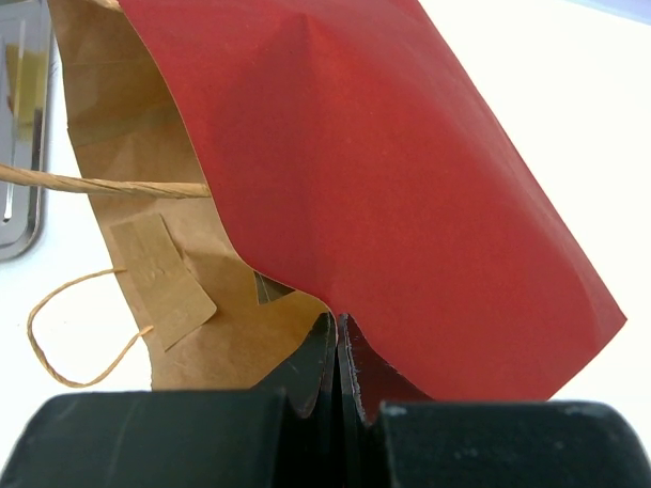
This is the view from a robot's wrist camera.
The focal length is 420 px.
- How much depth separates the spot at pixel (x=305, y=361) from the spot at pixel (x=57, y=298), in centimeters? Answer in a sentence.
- I'd say 31.9 cm.
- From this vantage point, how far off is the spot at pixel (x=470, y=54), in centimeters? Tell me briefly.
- About 41.8 cm from the camera.
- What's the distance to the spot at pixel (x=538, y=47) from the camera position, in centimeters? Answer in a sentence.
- It's about 41.1 cm away.
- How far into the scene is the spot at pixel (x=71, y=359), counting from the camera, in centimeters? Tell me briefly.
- Roughly 39.8 cm.
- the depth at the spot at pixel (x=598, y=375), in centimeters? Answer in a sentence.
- It's 32.9 cm away.
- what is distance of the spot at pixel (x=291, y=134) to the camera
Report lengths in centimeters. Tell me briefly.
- About 16.5 cm.
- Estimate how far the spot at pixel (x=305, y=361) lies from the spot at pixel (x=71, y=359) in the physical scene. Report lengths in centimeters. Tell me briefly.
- About 39.0 cm, straight-line.
